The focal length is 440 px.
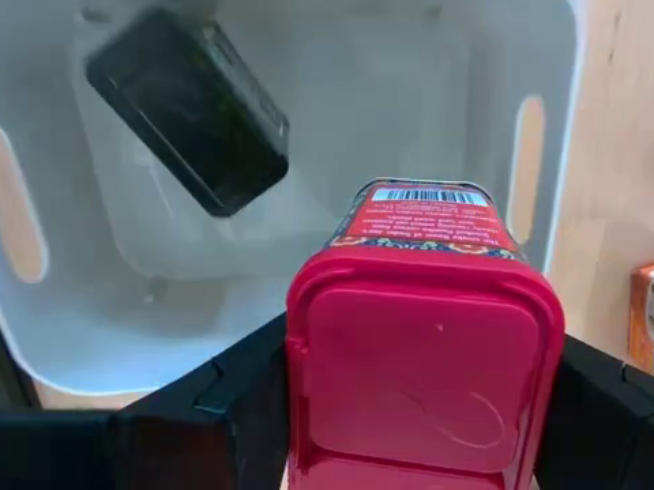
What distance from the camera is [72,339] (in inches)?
7.62

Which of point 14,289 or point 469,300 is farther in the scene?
point 14,289

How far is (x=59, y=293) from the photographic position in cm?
18.7

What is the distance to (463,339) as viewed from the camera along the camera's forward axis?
70mm

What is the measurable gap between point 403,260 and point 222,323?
0.19 m

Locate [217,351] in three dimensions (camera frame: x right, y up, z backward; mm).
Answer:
(-56, -55, -229)

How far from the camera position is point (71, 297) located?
0.20m

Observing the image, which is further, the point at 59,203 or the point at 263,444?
the point at 59,203

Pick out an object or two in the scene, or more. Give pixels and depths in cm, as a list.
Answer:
- red tin (421, 365): 7.3 cm
- dark tin (188, 110): 14.4 cm

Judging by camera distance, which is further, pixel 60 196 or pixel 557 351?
pixel 60 196

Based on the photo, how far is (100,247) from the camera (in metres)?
0.22

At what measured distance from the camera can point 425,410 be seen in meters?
0.08

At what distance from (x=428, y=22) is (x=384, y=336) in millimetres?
176

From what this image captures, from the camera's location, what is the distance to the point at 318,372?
7.7cm

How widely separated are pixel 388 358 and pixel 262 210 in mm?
165

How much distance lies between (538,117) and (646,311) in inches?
5.60

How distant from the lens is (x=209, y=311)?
0.24 meters

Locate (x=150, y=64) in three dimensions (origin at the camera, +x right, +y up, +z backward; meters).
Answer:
(-0.054, 0.055, -0.139)
